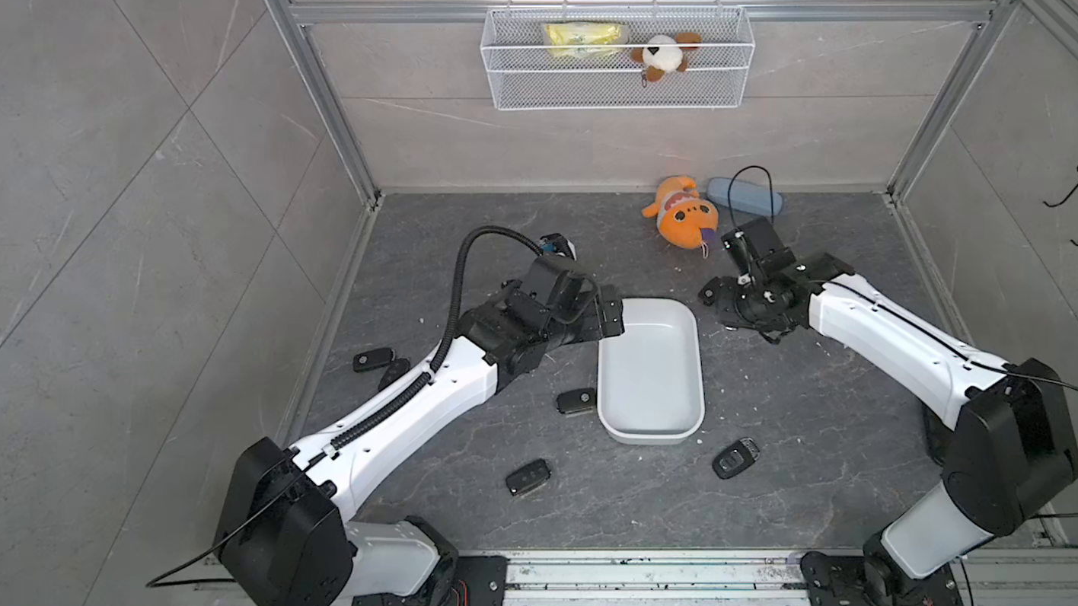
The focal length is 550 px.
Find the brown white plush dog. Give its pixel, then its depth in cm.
(655, 64), 87.4 cm
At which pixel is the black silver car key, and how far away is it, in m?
(728, 462), 0.845 m
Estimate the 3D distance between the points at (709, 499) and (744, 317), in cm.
28.7
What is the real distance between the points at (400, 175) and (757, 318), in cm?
86.4
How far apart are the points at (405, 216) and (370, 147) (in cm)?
16.1
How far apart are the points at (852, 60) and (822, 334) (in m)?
0.644
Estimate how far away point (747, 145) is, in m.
1.183
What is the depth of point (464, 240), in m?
0.637
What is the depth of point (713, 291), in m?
1.044
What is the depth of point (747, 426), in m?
0.897
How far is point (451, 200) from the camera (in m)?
1.225
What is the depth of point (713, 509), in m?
0.816
